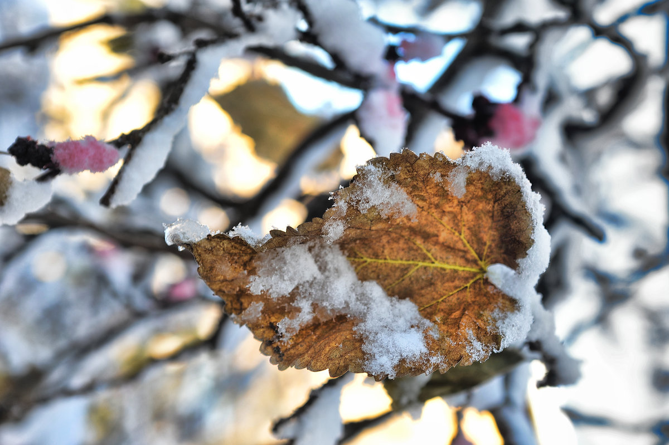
est. distance the spot at pixel (448, 182) to the yellow central vein at (415, 263): 1.5 centimetres
estimated depth of the yellow central vein at (415, 263): 7.1 centimetres
line length the spot at pixel (412, 354) to the spot at pixel (296, 346): 1.8 centimetres
the spot at pixel (412, 354) depth from viewpoint: 6.4 centimetres
lens-to-spot at pixel (448, 182) distance: 6.5 centimetres
